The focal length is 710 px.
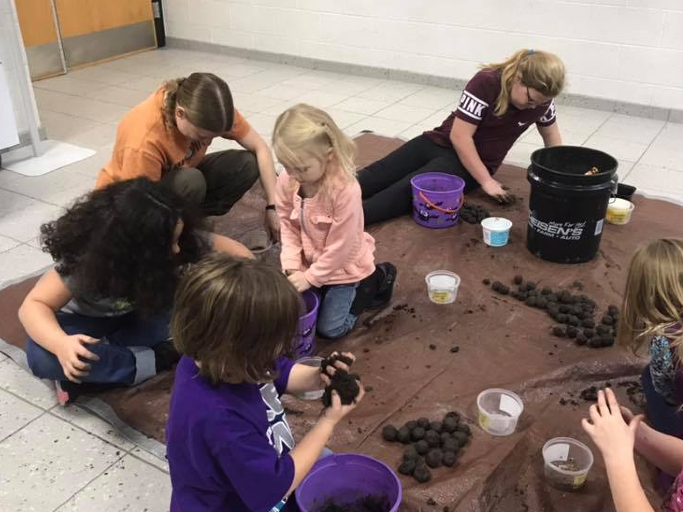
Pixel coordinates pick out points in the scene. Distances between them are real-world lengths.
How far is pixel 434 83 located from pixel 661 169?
6.61 feet

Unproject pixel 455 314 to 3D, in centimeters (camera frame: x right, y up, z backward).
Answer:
(40, -21, -248)

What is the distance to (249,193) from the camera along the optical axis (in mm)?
3450

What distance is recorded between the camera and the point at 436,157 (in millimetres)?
3204

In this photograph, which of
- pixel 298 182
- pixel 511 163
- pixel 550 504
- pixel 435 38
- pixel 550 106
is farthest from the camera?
pixel 435 38

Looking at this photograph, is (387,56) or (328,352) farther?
(387,56)

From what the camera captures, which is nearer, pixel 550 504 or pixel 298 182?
pixel 550 504

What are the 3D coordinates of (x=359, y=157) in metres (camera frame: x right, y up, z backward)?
(0.10, 0.53, -3.82)

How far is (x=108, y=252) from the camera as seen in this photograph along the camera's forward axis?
1813 mm

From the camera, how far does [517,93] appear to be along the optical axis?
2.84 metres

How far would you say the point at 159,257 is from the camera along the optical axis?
1858 millimetres

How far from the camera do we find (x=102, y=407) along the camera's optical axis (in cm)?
205

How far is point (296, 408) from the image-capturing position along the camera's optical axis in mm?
2063

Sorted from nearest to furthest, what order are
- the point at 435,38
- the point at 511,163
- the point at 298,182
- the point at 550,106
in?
the point at 298,182 < the point at 550,106 < the point at 511,163 < the point at 435,38

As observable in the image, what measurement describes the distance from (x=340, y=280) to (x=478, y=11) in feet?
10.8

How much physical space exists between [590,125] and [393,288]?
7.97 feet

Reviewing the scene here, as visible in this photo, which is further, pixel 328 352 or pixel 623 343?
pixel 328 352

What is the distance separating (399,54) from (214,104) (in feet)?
10.9

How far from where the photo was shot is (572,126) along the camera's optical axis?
4377 mm

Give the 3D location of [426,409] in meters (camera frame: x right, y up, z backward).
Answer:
(0.25, -0.44, -2.04)

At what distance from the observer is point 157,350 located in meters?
2.15

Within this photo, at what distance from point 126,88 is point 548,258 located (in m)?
3.61

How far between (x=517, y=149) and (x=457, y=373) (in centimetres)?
217
